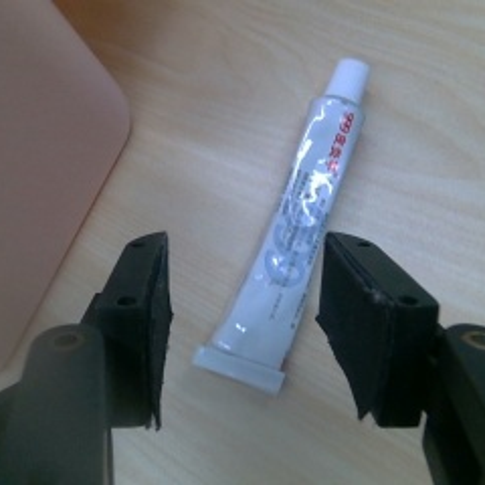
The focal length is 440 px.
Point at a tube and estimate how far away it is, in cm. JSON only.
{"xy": [300, 217], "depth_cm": 16.2}
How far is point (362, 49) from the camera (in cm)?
18.0
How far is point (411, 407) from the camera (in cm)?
7.7
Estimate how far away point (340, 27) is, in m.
0.184
